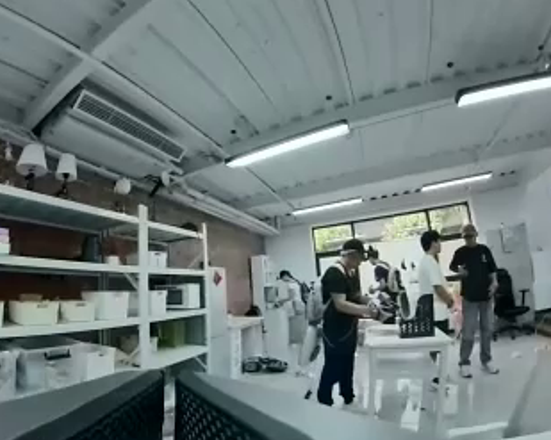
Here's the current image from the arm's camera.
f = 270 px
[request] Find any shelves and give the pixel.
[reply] (45,332)
